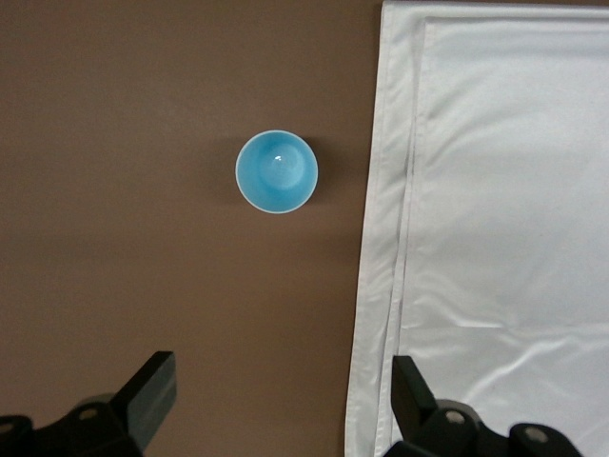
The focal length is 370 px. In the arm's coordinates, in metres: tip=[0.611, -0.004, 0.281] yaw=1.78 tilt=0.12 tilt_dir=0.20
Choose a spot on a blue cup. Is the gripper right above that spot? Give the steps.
Blue cup: at (276, 170)
Spot straight below the gripper: (298, 235)
Offset right in the image ~ -0.025 m
Offset up in the image ~ 0.077 m
Image right, in the arm's axes = (cos(yaw), sin(yaw)) = (cos(1.78), sin(1.78)) = (-0.208, 0.978)
Image up, in the arm's axes = (-sin(yaw), cos(yaw)) = (-0.978, -0.208)
Move = offset right * image right + offset up * image up = -0.025 * (-0.208, 0.978) + 0.077 * (-0.978, -0.208) = (-0.070, -0.040) m
Goal = tip + move = (0.611, -0.004) + (-0.070, -0.040) = (0.541, -0.044) m
Length of the move = sqrt((-0.070)**2 + (-0.040)**2) = 0.081 m
Lined up (within 0.02 m)? 0.081 >= 0.02, so no
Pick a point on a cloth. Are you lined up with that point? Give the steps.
Cloth: at (485, 261)
Spot straight below the gripper: (298, 235)
Offset right in the image ~ 0.226 m
Offset up in the image ~ -0.036 m
Image right, in the arm's axes = (cos(yaw), sin(yaw)) = (cos(1.78), sin(1.78)) = (-0.208, 0.978)
Image up, in the arm's axes = (-sin(yaw), cos(yaw)) = (-0.978, -0.208)
Move = offset right * image right + offset up * image up = 0.226 * (-0.208, 0.978) + (-0.036) * (-0.978, -0.208) = (-0.012, 0.229) m
Goal = tip + move = (0.611, -0.004) + (-0.012, 0.229) = (0.599, 0.225) m
Length of the move = sqrt((-0.012)**2 + 0.229**2) = 0.229 m
Lined up (within 0.02 m)? 0.229 >= 0.02, so no
